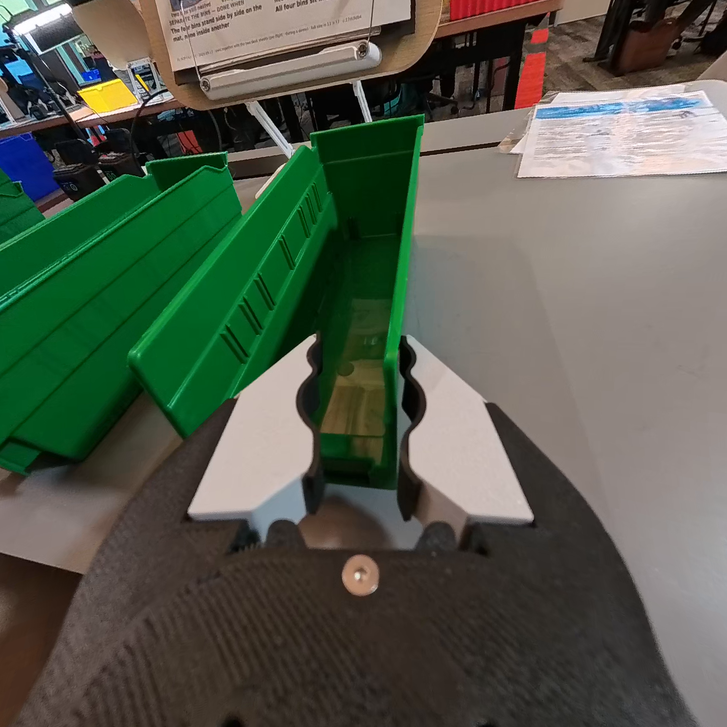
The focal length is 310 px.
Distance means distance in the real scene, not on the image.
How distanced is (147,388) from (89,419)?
0.458 feet

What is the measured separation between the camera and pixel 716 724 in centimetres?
10.3

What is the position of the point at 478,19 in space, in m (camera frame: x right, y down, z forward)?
(0.441, -1.321, 1.175)

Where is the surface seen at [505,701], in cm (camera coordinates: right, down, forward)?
(1.8, 4.2, 3.8)

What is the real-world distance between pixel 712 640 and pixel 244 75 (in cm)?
55.0

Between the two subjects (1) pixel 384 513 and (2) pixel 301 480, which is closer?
(2) pixel 301 480

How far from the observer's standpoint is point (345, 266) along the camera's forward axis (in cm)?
31.2

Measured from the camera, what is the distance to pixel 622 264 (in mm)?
252

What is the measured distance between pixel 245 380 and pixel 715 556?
232 mm

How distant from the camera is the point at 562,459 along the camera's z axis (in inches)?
6.49

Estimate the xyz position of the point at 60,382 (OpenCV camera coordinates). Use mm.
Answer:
(-190, 12, 193)

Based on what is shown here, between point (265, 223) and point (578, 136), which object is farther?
point (578, 136)

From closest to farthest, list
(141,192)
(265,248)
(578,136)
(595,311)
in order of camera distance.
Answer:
(265,248), (595,311), (141,192), (578,136)

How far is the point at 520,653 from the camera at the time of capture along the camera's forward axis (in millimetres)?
42

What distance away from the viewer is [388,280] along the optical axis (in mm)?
284

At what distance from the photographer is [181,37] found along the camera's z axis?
1.149 ft

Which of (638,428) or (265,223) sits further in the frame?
(265,223)

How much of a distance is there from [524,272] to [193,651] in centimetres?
30.2

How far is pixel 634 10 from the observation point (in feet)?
9.639

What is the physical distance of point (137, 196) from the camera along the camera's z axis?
31.3cm

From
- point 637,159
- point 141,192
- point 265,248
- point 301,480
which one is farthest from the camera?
point 637,159

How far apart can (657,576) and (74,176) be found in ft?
3.120
